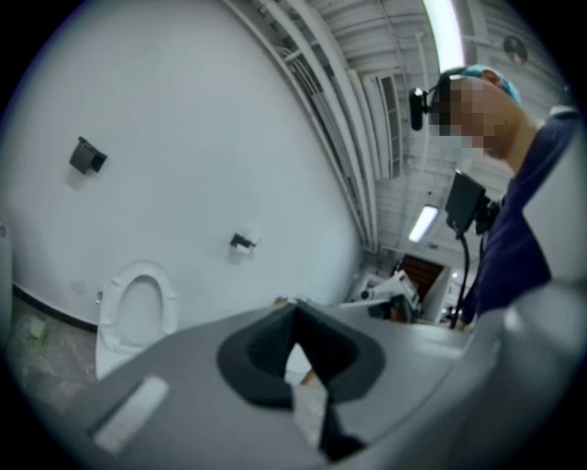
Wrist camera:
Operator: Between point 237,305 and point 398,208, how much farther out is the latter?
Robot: around 1.12 metres
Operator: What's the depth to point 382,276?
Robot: around 4.43 metres
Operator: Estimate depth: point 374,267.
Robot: around 4.59 metres
